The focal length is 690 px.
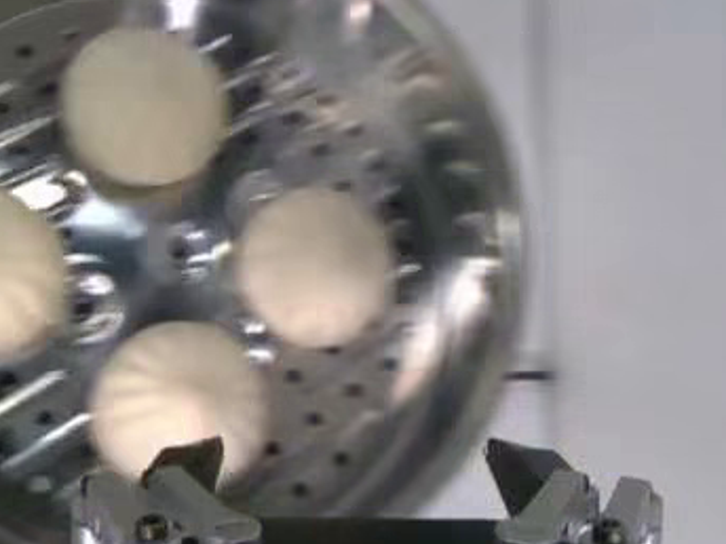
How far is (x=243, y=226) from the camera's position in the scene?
13.62 inches

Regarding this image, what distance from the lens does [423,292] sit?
360mm

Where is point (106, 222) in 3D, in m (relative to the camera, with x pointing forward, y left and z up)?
(0.326, 0.124, 0.024)

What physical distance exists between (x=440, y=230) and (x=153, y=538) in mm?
239

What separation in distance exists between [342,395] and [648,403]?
1.108 feet

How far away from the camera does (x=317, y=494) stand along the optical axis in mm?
322

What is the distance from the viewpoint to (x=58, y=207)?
321mm

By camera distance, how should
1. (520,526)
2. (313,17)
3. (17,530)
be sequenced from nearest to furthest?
(520,526) → (17,530) → (313,17)

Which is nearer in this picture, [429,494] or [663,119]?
[429,494]

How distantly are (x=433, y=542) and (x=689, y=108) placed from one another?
2.065 feet

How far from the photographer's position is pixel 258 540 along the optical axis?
5.68 inches

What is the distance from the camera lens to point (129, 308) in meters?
0.319

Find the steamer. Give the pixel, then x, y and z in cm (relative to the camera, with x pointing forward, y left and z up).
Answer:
(478,323), at (31.0, -5.0, -2.3)

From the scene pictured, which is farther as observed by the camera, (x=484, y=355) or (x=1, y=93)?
(x=1, y=93)

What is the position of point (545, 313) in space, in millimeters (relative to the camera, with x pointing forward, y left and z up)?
(562, -145, -33)

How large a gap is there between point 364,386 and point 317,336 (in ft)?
0.141

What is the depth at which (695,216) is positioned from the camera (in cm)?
64.1

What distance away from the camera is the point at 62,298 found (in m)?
0.291
